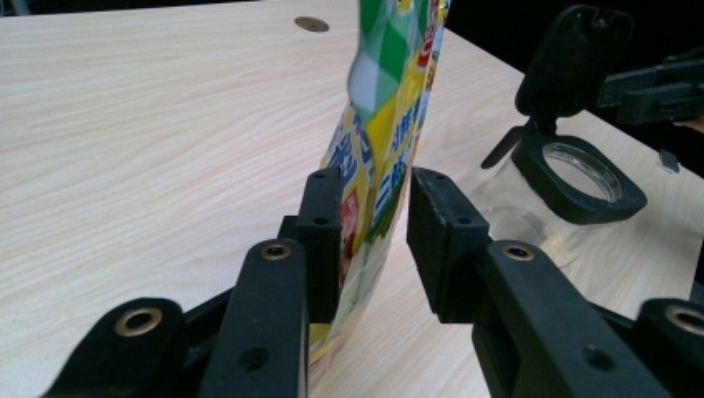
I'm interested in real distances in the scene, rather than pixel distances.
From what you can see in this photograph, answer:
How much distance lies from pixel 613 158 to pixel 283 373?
52.3cm

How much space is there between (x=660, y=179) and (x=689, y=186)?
43mm

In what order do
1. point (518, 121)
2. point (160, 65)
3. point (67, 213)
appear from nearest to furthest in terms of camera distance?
1. point (67, 213)
2. point (160, 65)
3. point (518, 121)

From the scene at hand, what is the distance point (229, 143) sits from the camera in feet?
0.991

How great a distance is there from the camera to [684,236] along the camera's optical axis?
36.6 cm

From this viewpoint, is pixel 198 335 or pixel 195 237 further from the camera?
pixel 195 237

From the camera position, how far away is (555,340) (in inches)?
2.02

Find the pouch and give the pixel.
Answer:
[391, 82]

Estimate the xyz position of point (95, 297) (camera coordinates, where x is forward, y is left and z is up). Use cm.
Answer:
(19.5, 14.0, -5.4)

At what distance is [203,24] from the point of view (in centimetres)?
43.1

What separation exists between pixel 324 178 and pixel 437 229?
0.112 ft

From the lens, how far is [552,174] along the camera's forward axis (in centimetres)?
23.2

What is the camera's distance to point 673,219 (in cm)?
38.1

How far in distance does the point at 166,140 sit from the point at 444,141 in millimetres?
263

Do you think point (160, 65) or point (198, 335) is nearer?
point (198, 335)

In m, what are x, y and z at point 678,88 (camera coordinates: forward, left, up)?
(0.249, -0.227, 0.077)

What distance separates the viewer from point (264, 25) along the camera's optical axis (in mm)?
469

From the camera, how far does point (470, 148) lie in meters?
0.385
